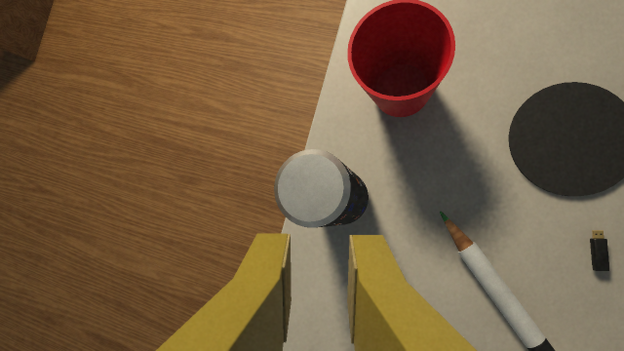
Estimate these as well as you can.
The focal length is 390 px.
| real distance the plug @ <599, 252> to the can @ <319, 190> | 250 millimeters. |
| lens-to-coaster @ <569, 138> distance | 345 millimeters. |
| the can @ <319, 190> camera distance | 260 millimeters. |
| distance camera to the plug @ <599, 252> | 328 millimeters. |
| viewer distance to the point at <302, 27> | 1112 millimeters. |
